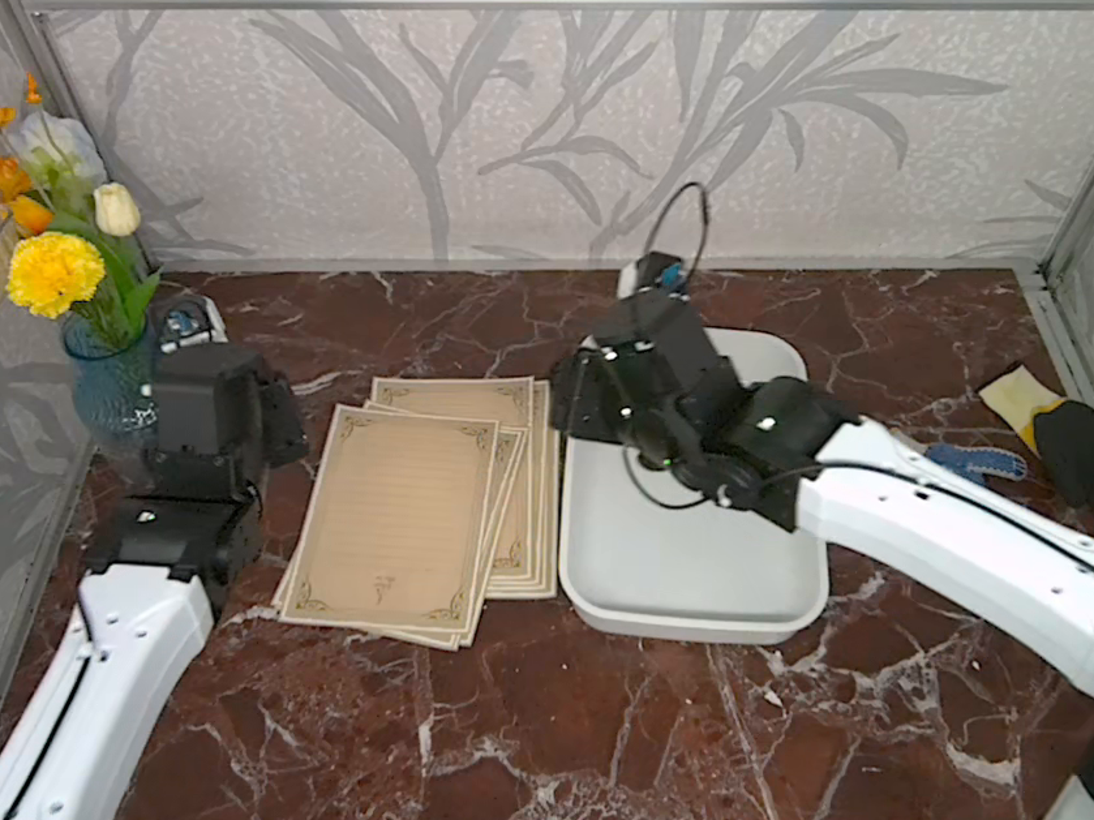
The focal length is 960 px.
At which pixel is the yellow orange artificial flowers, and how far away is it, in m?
(71, 258), 0.789 m
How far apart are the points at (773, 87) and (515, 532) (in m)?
0.572
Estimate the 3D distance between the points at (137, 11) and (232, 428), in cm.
59.0
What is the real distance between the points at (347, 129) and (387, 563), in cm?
50.2
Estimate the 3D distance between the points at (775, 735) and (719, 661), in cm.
8.1
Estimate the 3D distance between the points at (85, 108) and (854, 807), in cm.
105.0
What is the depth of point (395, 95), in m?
1.085
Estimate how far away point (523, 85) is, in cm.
107.1
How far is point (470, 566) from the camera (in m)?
0.960
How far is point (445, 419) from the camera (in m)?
1.093
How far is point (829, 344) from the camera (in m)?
1.155
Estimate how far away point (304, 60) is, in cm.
104.7
